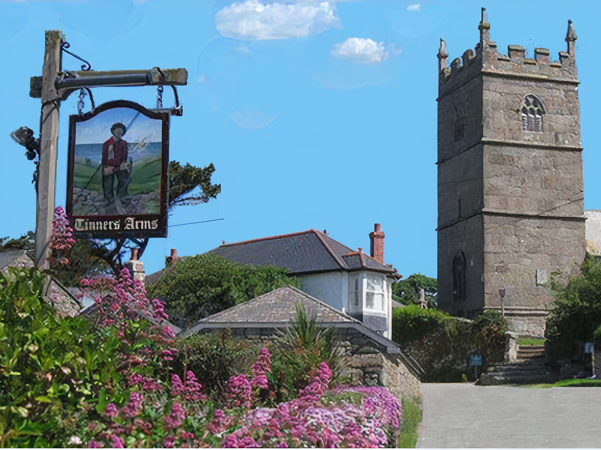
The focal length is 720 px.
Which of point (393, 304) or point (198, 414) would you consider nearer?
point (198, 414)

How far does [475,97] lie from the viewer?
45784 millimetres

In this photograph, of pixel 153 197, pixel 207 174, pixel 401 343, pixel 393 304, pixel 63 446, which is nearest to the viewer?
pixel 63 446

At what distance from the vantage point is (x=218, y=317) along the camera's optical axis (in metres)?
18.4

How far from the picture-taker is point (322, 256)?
1567 inches

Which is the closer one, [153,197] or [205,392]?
[153,197]

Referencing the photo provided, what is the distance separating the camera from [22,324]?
25.8 feet

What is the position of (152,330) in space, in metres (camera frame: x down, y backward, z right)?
(1.80, -12.32, -2.52)

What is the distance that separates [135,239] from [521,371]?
25.5 m

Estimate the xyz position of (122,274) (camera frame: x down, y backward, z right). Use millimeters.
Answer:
(796, -11547, -2835)

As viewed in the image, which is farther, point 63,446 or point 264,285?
point 264,285

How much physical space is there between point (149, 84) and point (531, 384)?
79.7ft

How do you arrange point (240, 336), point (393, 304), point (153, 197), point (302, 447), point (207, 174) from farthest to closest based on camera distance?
point (393, 304)
point (207, 174)
point (240, 336)
point (153, 197)
point (302, 447)

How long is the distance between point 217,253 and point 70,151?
112ft

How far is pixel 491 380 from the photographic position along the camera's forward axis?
31.7 meters

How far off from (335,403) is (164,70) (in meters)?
5.67

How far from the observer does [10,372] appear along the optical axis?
24.1 ft

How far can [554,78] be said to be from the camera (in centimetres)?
4644

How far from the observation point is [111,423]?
7198mm

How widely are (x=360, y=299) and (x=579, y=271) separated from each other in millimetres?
14427

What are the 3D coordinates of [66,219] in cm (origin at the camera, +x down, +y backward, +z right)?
(-9, -1120, -362)

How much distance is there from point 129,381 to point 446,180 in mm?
40623

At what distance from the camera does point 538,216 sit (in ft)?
147
